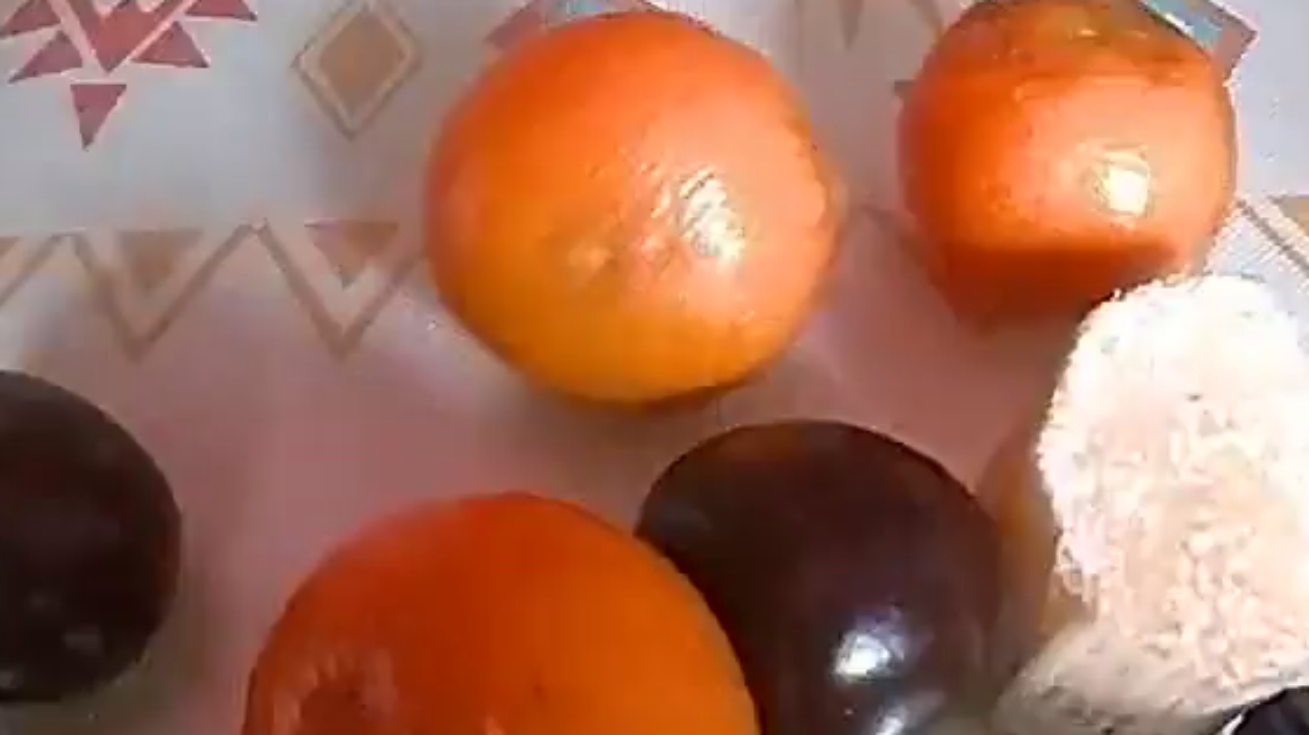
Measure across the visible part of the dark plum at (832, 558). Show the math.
Physical span ≈ 2.6 cm
Endpoints: (757, 424), (927, 725)
Span in the image = √((927 − 757)² + (725 − 424)²) = 346 px
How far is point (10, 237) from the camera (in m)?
0.14
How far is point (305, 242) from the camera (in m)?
0.14
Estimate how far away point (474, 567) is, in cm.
8.9
